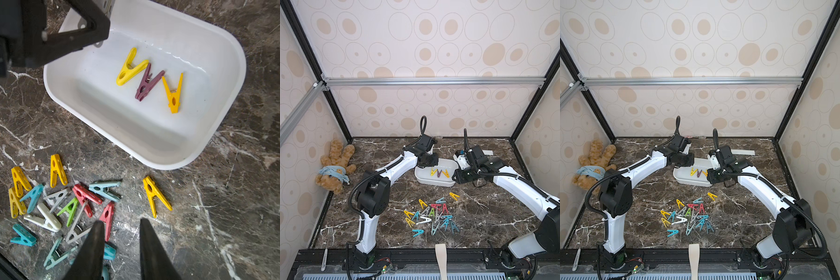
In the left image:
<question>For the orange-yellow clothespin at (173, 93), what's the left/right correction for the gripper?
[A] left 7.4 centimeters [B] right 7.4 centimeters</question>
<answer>B</answer>
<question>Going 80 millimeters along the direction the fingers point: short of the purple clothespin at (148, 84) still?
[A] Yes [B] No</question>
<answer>A</answer>
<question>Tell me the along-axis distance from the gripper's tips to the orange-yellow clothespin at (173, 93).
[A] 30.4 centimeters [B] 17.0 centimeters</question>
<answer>B</answer>
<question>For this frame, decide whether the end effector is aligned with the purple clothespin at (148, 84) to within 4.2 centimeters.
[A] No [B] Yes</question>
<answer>A</answer>
